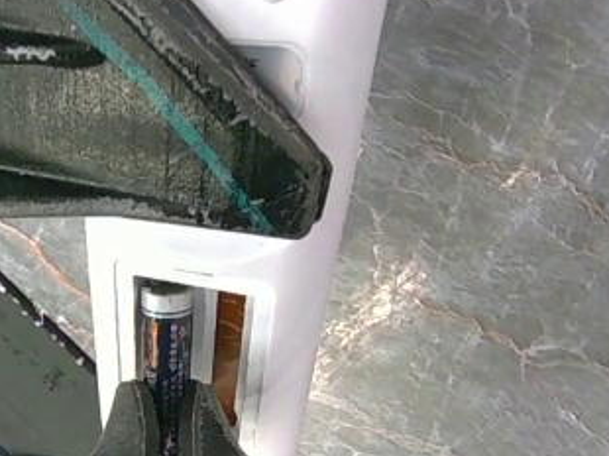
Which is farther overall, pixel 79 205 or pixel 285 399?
pixel 285 399

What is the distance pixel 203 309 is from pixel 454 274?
12.8 cm

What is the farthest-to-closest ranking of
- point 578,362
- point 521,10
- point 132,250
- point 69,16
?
1. point 578,362
2. point 521,10
3. point 132,250
4. point 69,16

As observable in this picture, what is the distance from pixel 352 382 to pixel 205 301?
0.448 feet

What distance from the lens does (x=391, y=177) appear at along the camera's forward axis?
0.803ft

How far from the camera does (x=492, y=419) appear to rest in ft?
0.850

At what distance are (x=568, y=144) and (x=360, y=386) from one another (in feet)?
0.325

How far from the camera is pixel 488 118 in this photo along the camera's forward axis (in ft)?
0.774

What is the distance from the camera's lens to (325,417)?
10.60 inches

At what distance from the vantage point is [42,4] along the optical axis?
9.2 cm

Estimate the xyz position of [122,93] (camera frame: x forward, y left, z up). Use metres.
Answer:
(0.098, 0.023, 0.017)

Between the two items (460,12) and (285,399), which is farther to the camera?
(460,12)

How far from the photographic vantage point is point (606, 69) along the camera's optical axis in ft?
0.748

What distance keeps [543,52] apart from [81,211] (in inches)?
6.40

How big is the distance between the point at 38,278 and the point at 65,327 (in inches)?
0.84

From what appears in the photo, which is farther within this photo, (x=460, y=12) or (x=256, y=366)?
(x=460, y=12)

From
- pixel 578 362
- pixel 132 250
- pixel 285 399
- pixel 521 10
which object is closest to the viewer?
pixel 132 250

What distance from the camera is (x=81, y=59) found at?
95mm

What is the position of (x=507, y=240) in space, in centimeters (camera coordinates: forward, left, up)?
(24.4, -6.0, -0.5)

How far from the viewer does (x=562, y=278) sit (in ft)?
0.800

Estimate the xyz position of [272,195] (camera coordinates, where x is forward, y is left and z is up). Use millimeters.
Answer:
(104, 5, 4)

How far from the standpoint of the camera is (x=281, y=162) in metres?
0.101

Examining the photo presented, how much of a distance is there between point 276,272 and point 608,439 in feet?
0.574
